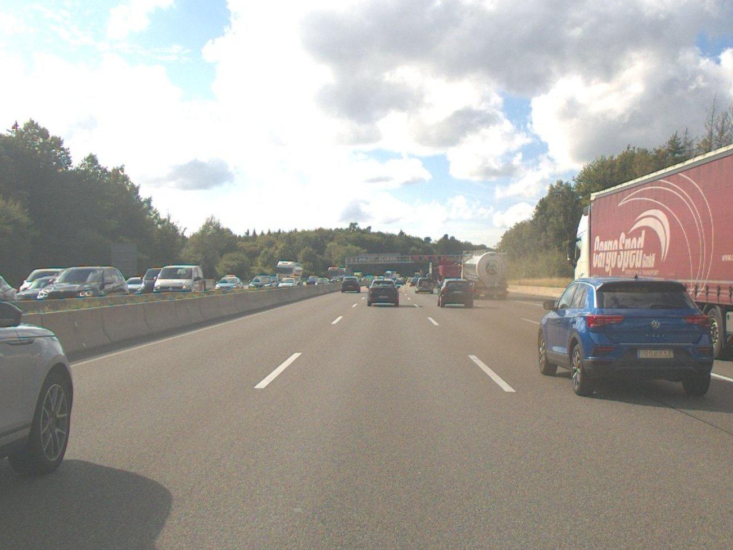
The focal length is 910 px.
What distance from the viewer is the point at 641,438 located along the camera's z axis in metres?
8.69

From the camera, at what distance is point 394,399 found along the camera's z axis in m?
11.5

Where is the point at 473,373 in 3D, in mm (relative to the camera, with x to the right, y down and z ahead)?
(1720, 1518, 14607)

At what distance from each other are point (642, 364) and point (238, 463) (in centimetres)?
495

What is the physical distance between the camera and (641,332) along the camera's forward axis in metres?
10.2

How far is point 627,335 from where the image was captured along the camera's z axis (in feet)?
33.7

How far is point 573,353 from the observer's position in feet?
41.0

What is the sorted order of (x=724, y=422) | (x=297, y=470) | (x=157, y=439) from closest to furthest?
(x=297, y=470) → (x=157, y=439) → (x=724, y=422)

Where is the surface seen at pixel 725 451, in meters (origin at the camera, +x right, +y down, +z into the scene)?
(3.18, 1.49, 7.91)

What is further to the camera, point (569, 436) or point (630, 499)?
point (569, 436)

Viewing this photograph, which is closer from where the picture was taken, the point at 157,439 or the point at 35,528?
the point at 35,528

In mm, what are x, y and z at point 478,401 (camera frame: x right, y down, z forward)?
(1401, 1503, 11254)

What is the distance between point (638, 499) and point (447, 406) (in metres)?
4.61

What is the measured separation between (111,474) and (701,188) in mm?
14861

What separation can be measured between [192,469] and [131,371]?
7768mm

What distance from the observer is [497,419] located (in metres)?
9.92

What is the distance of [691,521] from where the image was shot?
18.7 ft

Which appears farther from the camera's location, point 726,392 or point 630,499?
point 726,392

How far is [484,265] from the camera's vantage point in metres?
66.6

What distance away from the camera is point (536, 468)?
730 cm

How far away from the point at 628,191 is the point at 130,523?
2071 centimetres

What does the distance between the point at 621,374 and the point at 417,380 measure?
398 cm

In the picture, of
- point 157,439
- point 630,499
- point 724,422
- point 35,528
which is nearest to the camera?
point 35,528
